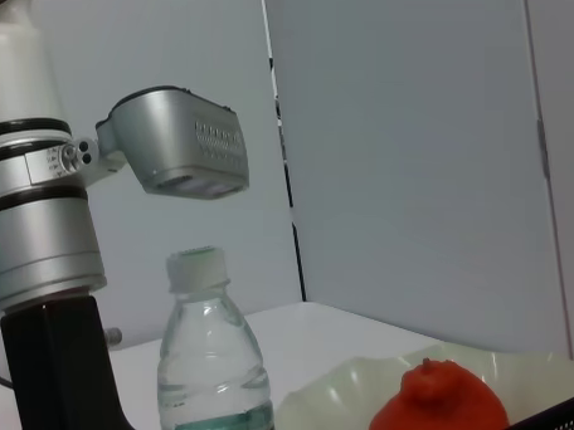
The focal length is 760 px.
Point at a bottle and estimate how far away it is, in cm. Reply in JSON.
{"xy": [213, 377], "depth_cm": 39.1}
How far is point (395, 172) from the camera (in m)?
0.793
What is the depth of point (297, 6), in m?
0.910
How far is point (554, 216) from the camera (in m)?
0.625
